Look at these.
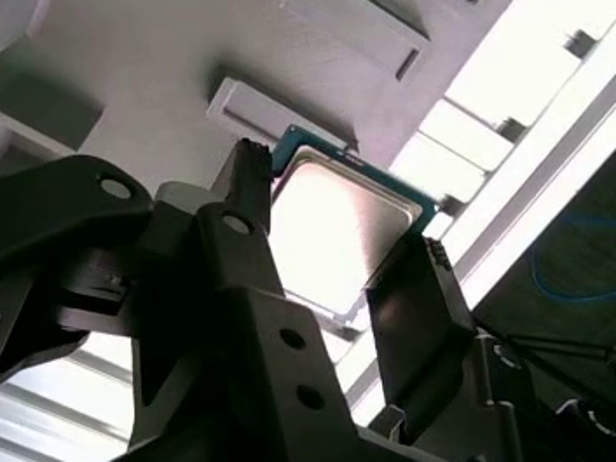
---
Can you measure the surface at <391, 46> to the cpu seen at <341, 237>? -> My estimate is 4.7 in.
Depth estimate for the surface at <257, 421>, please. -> The surface at <257, 421> sits about 3.0 in away.
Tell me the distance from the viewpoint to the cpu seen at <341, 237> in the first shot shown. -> Somewhere near 6.0 in.
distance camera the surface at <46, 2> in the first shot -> About 9.7 in.
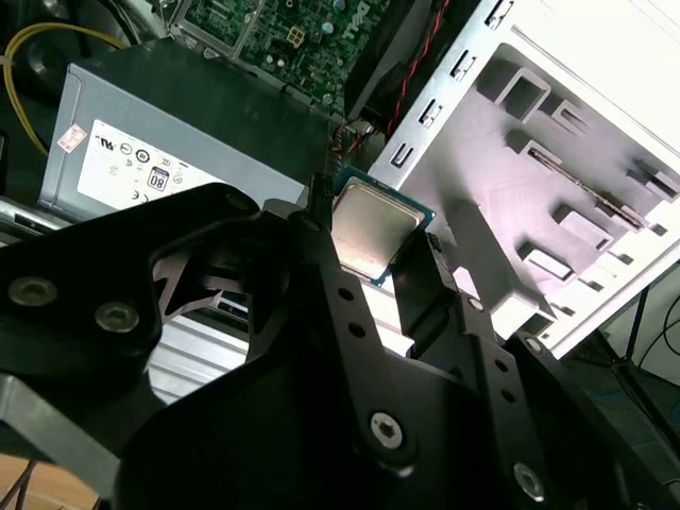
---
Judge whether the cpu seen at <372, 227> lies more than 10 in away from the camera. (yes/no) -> no
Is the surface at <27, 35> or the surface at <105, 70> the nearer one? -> The surface at <105, 70> is nearer.
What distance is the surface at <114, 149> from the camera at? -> Depth: 8.1 in.
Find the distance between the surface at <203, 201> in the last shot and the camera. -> Maybe 4.0 in.
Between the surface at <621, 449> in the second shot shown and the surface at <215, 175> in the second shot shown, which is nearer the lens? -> The surface at <621, 449> in the second shot shown is the nearer one.
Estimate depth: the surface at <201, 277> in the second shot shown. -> 4.1 in, roughly.
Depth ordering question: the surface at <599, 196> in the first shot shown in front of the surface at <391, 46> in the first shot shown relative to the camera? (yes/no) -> no
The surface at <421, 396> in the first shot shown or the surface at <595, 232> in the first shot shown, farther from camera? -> The more distant is the surface at <595, 232> in the first shot shown.
